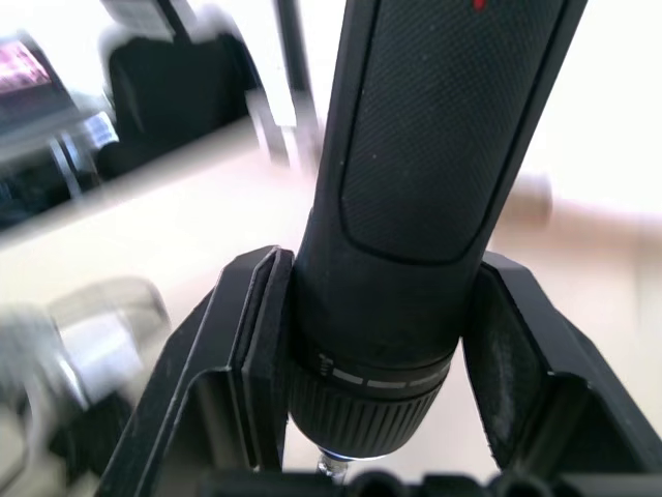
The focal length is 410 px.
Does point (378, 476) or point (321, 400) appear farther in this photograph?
point (321, 400)

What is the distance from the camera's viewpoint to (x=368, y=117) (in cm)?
6.1

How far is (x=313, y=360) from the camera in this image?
79 mm

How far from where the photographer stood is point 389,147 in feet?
0.200

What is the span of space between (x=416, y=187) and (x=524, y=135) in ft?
0.062

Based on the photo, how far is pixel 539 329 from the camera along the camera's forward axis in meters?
0.062

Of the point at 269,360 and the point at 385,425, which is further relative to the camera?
the point at 385,425

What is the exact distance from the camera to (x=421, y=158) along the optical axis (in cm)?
6.1

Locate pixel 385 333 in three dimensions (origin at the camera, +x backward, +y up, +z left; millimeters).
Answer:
(-73, -16, -10)

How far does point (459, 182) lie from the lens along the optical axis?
0.063 metres

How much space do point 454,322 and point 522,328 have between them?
1.5 centimetres

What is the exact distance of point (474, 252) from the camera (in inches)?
2.75

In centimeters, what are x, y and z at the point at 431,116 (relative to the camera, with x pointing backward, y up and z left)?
(-5.9, 1.9, -1.5)

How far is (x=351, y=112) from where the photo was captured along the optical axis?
62 millimetres

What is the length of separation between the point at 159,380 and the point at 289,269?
1.20 inches

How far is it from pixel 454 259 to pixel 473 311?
0.058ft

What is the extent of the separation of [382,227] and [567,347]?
3.3 centimetres

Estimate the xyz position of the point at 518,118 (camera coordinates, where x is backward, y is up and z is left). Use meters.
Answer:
(-0.061, 0.019, -0.029)

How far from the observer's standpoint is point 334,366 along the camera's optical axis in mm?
77
